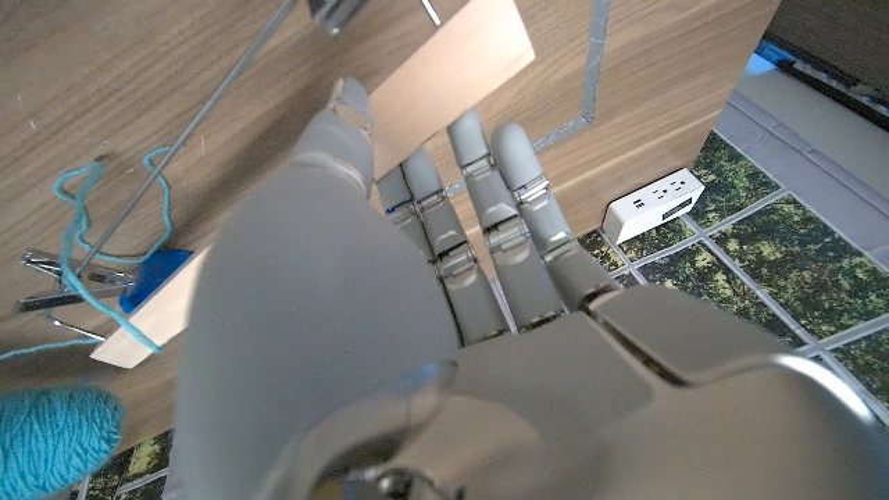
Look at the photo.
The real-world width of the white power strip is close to 7 centimeters.
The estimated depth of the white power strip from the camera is 51 centimeters.
